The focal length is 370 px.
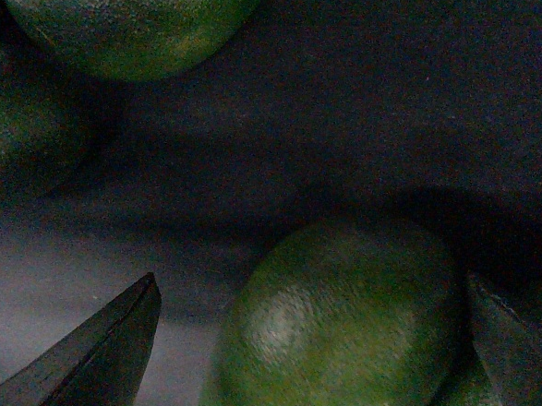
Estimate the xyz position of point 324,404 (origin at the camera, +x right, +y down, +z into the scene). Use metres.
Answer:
(0.012, 0.044, 0.079)

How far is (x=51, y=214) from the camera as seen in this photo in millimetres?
134

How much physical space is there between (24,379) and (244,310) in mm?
46

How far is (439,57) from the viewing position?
13.4 centimetres

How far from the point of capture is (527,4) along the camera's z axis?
13.4 centimetres

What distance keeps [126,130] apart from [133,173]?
0.016 meters

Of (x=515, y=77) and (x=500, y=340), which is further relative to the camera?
(x=515, y=77)

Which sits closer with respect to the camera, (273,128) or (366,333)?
(366,333)

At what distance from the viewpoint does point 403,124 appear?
0.132 meters

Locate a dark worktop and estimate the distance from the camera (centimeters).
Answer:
[391, 115], 13.3 centimeters

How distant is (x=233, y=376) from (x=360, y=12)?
0.130m

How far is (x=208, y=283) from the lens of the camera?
0.421 feet

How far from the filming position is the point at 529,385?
77 millimetres

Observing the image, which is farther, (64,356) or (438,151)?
(438,151)

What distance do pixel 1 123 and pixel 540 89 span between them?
17.4cm

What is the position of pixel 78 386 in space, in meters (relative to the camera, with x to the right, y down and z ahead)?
(-0.035, 0.033, 0.066)

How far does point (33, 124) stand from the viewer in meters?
0.104

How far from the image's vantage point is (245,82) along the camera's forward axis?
13.6cm
